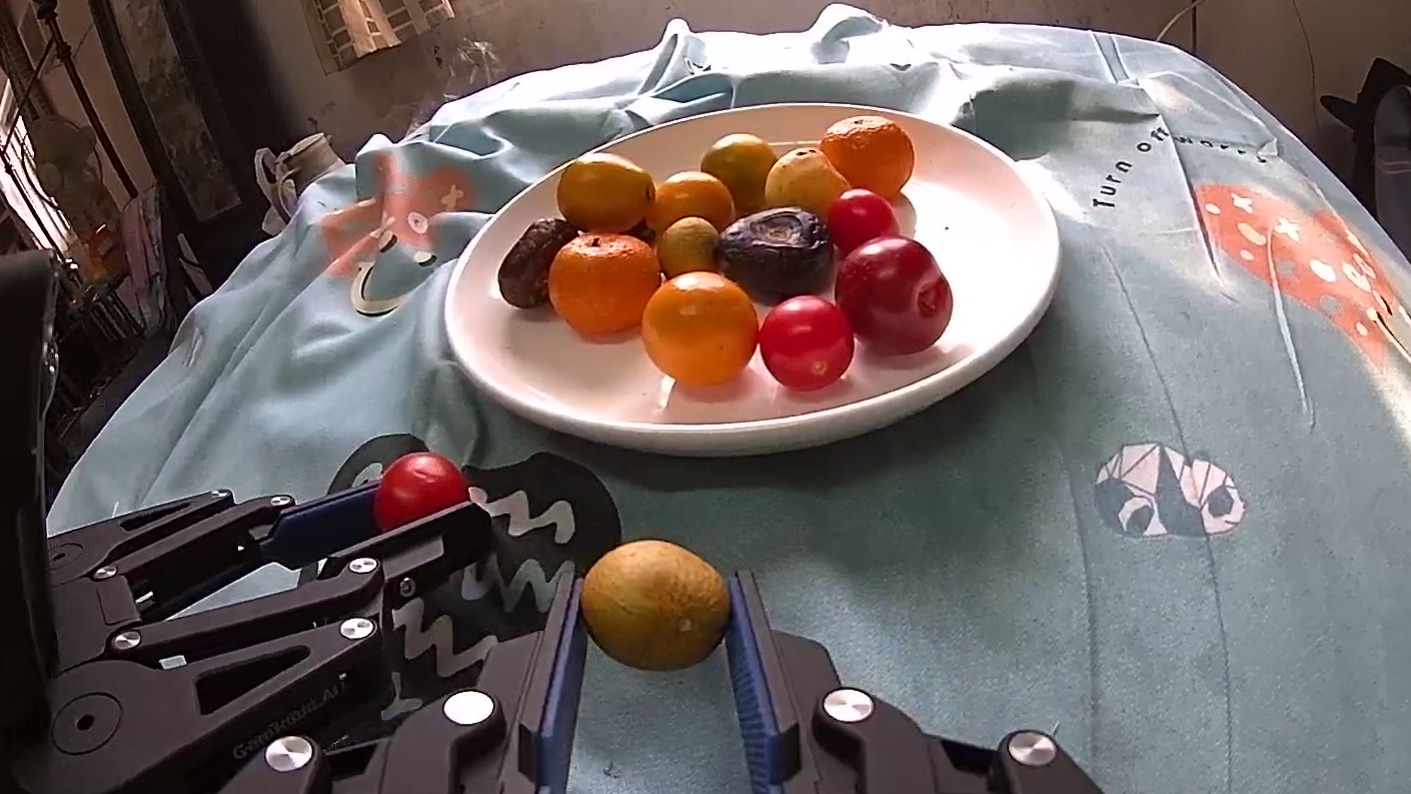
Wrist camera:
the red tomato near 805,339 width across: 29 millimeters
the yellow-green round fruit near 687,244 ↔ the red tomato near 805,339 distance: 80 millimeters
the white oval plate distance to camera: 239 millimeters
